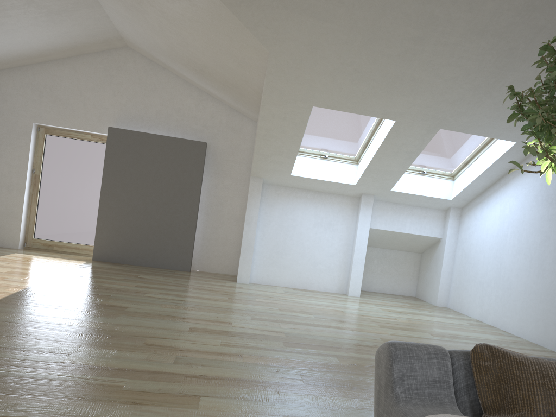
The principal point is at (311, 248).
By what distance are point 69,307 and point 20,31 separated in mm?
4790

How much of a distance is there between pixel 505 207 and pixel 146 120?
6056 millimetres

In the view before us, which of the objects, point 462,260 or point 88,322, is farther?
point 462,260

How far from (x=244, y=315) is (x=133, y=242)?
388 cm

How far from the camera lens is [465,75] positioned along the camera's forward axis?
5120 millimetres

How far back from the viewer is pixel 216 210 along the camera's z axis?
8.63 m

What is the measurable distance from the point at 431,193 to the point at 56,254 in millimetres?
6401

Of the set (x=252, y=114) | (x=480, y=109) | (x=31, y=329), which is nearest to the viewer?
(x=31, y=329)

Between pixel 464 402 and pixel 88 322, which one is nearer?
pixel 464 402

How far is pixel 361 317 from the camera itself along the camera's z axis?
601cm

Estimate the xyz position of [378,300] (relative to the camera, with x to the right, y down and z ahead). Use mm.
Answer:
(1113, 860, 7963)

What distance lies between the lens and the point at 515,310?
6.39m

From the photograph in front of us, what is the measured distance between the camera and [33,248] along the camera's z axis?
8.41 m

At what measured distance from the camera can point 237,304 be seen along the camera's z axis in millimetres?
5731

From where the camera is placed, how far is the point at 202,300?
5.69 m

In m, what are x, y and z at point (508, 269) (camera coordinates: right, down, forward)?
(2.72, 0.29, 6.65)

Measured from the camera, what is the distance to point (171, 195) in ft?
26.9

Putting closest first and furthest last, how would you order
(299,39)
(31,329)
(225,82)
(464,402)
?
(464,402)
(31,329)
(299,39)
(225,82)

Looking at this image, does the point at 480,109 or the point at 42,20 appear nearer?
the point at 480,109

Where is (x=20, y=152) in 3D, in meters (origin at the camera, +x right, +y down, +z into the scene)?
(-4.89, -1.61, 8.11)

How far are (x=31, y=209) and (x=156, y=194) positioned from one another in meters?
2.25

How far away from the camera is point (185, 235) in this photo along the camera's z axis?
326 inches

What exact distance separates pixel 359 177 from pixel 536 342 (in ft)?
11.2
